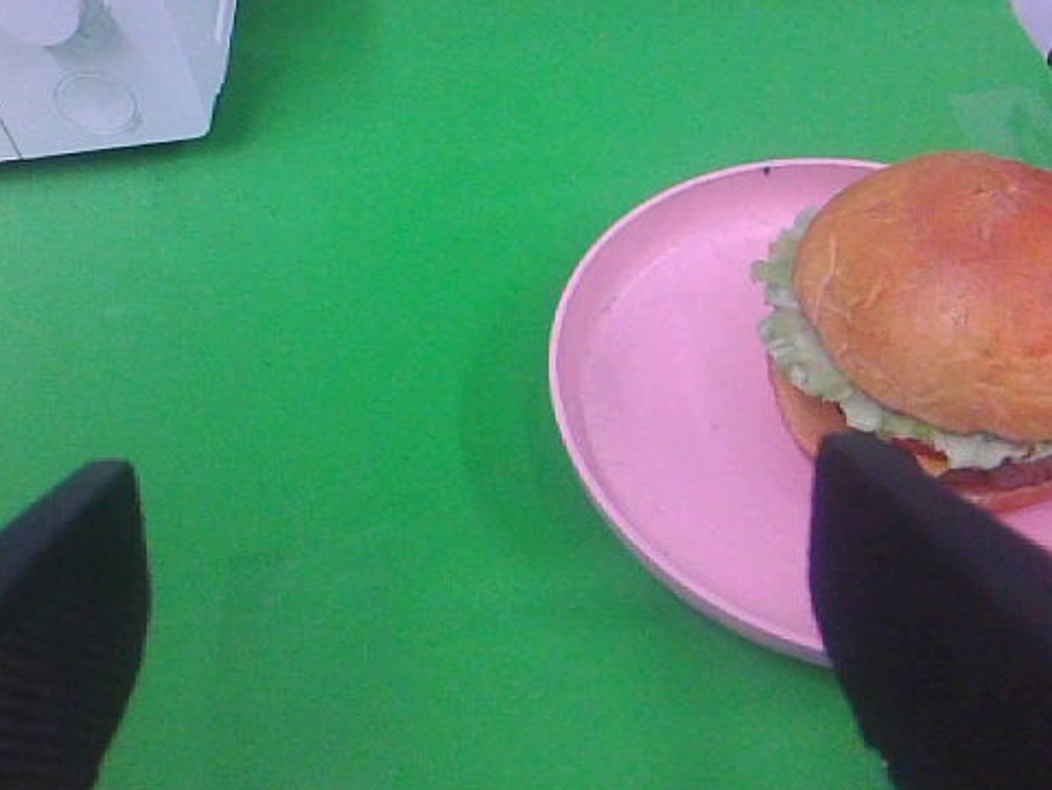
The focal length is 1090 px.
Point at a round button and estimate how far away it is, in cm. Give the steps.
Position in the image: (99, 101)
Opposite edges: (55, 103), (134, 103)
Apparent size = 134 − 55 = 79 px
True size ≈ 3.4 cm
Depth = focal length × true size ÷ apparent size = 1090 × 3.4 ÷ 79 = 46.9 cm
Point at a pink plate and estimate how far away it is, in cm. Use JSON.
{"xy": [687, 460], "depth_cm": 39.4}
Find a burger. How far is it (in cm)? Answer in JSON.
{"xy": [965, 314], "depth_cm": 30.2}
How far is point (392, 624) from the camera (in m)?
0.365
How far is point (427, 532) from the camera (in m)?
0.386
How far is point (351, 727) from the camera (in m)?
0.344
